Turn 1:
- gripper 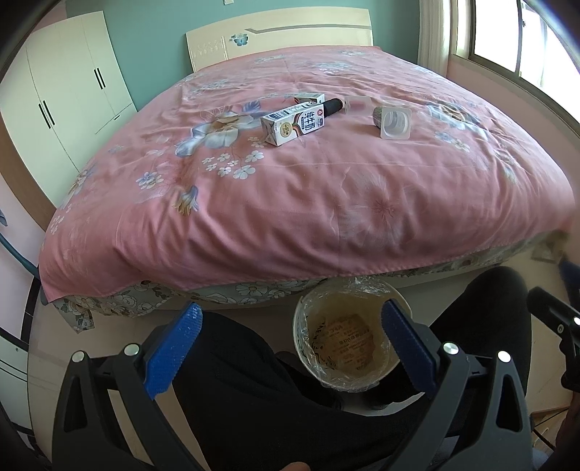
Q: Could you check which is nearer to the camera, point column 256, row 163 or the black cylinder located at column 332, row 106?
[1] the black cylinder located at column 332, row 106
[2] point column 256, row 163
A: 2
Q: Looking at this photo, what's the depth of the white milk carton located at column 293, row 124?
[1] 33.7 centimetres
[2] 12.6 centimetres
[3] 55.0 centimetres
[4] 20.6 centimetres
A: 1
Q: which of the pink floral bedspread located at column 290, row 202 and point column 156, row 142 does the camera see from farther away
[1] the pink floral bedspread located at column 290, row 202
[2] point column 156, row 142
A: 2
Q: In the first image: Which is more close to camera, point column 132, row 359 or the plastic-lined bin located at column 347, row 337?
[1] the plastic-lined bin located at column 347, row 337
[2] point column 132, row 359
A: 2
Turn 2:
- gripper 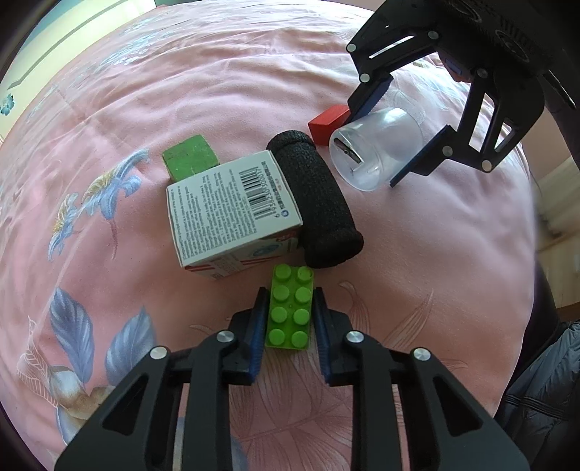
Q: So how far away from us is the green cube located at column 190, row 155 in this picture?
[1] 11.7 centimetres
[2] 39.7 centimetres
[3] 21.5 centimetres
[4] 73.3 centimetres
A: 1
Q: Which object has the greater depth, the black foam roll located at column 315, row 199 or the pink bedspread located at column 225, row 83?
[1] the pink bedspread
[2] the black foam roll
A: 1
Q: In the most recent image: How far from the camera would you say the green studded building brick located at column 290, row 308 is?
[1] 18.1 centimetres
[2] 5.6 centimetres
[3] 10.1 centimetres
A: 3
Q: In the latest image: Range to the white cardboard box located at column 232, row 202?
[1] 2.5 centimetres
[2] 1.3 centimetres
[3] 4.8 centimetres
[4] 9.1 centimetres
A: 4
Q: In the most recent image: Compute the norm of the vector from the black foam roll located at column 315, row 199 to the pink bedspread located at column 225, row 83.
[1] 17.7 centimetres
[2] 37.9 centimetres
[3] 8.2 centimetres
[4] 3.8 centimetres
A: 1
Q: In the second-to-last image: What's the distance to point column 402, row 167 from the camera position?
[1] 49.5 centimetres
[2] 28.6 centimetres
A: 2
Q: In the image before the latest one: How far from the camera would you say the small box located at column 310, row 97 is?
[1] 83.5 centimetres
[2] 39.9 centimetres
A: 2
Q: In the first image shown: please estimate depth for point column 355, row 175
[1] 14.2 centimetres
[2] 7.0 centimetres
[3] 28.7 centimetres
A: 3
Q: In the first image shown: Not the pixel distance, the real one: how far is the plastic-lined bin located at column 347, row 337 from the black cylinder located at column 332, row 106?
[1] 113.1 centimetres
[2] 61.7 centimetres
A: 2
